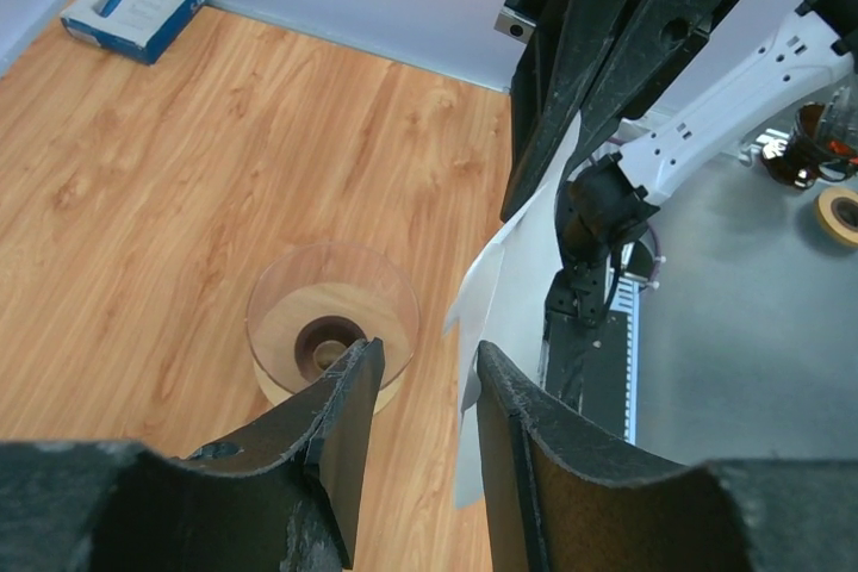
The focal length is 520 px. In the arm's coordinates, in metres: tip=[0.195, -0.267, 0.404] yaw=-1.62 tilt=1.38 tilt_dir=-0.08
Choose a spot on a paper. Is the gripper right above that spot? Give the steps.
Paper: at (495, 312)
Spot straight below the gripper: (369, 499)
Gap right in the image ≈ 0.017 m
Gap up in the image ≈ 0.006 m
Image right, in the arm's axes = (cos(yaw), sin(yaw)) = (cos(-1.62), sin(-1.62)) = (-0.049, -0.999)
Image up, in the arm's axes = (-sin(yaw), cos(yaw)) = (0.999, -0.049)
Move = gap right · image right + gap up · image up = 0.017 · (-0.049, -0.999) + 0.006 · (0.999, -0.049) = (0.005, -0.017) m
Goal = tip + move = (0.195, -0.267) + (0.005, -0.017) = (0.200, -0.284) m
Distance to move = √(0.005² + (-0.017)²) = 0.018 m
Lined up (within 0.02 m)? 0.018 < 0.02, so yes
